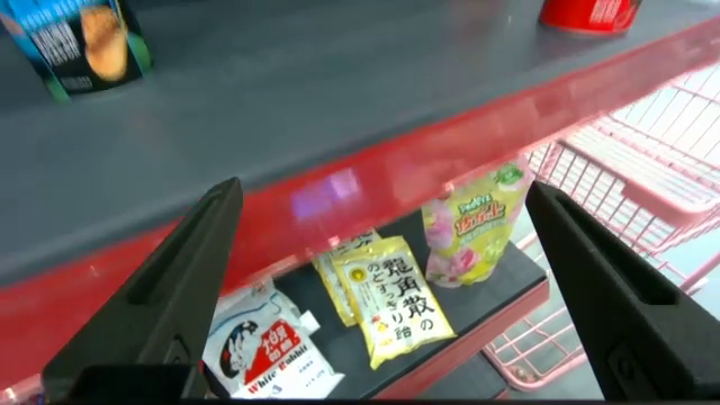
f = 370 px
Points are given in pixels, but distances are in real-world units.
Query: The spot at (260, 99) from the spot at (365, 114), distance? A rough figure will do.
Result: 0.07 m.
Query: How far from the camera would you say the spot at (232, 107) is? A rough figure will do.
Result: 0.22 m.
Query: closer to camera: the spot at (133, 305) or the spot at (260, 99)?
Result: The spot at (133, 305).
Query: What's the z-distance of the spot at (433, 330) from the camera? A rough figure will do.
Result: 0.54 m.
